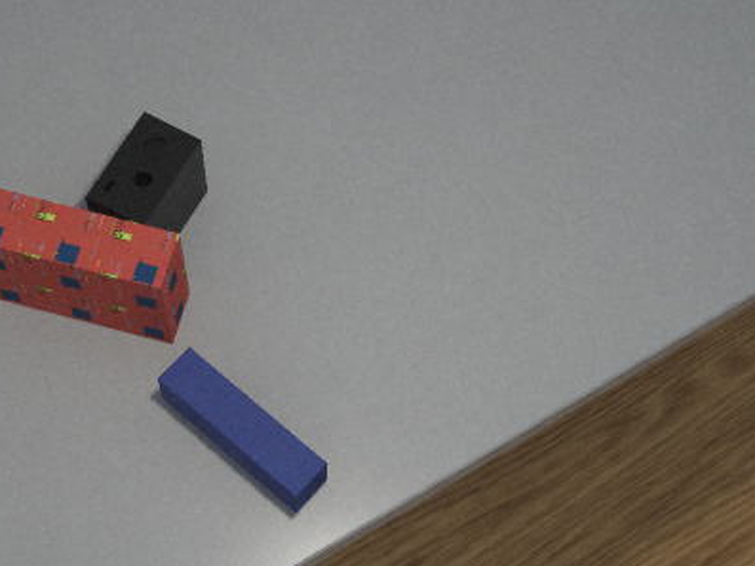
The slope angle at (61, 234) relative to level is 0 deg.
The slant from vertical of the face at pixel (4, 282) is 0 deg.
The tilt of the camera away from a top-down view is 25 deg.
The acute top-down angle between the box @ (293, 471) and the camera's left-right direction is 40 deg.
